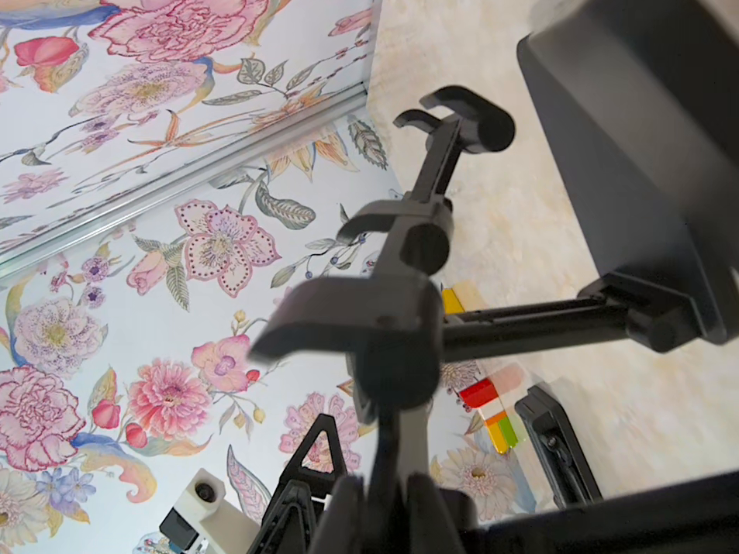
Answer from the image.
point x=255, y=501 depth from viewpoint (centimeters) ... 90.8
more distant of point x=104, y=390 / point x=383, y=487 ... point x=104, y=390
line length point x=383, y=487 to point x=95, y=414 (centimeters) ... 92.5
